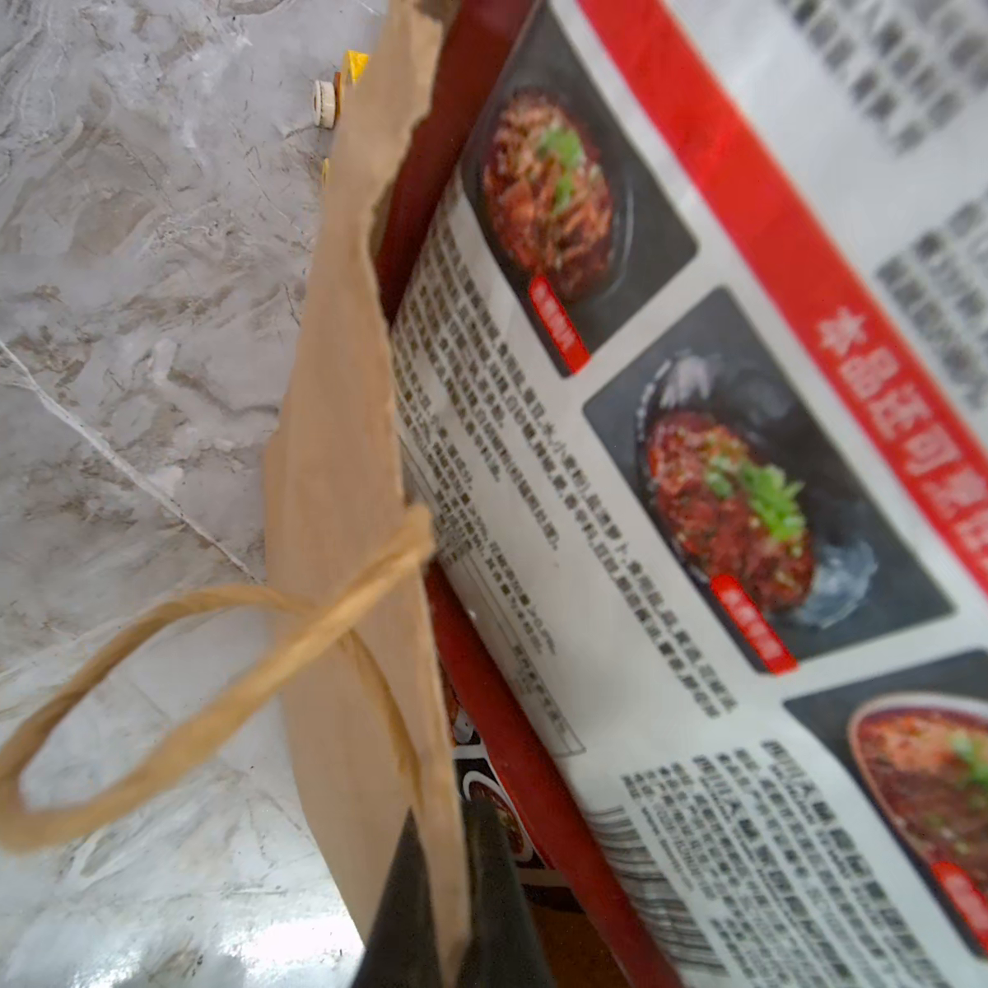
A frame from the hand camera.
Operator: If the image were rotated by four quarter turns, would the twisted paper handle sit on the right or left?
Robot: left
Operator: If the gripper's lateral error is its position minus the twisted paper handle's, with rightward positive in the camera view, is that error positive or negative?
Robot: positive
